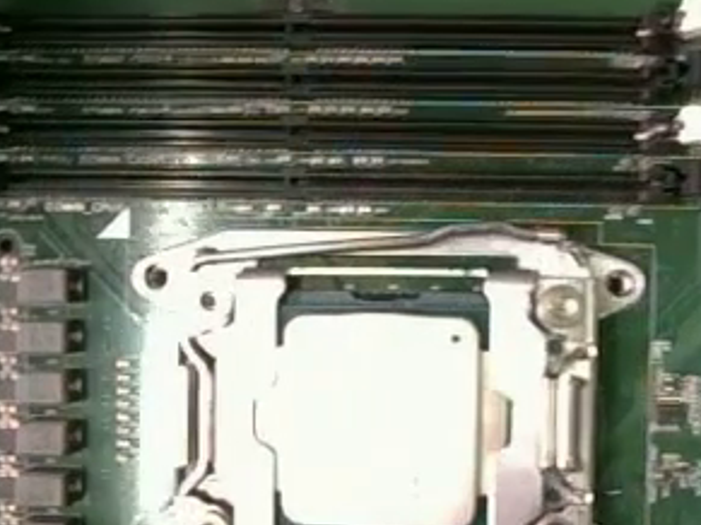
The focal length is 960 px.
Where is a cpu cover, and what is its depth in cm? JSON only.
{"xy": [567, 422], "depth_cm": 18.7}
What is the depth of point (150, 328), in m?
0.20
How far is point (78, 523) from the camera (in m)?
0.20
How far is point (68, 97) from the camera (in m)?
0.20
